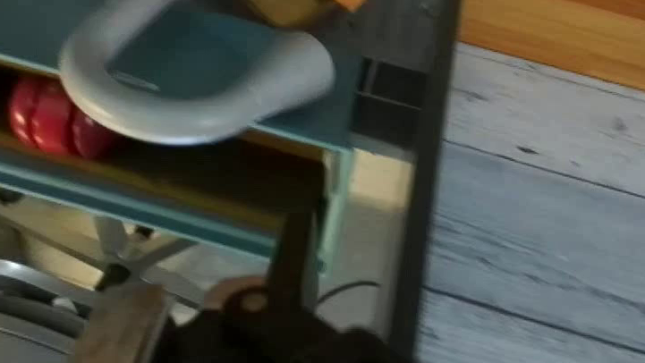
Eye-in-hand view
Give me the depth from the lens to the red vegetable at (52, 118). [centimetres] It's 39.3 cm away.
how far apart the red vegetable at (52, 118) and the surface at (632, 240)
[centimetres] Somewhere around 33.2 cm.
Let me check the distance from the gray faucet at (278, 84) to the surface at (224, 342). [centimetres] Best guess: 22.6 cm.
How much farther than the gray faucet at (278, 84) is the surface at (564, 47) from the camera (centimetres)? It's 11.2 cm deeper.
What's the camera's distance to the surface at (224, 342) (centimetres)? About 11.5 cm from the camera.
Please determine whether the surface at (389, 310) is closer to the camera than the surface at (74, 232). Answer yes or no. yes
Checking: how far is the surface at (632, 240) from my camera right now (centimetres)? Roughly 33.9 cm.
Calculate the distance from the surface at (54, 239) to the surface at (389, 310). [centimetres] About 142.7 cm apart.
